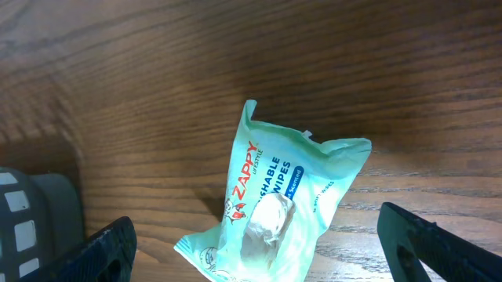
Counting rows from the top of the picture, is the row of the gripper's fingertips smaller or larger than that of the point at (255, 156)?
Larger
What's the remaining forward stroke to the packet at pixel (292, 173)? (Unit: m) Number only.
0.037
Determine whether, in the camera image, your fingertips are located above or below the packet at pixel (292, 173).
Below
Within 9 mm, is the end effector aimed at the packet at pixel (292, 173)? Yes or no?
No
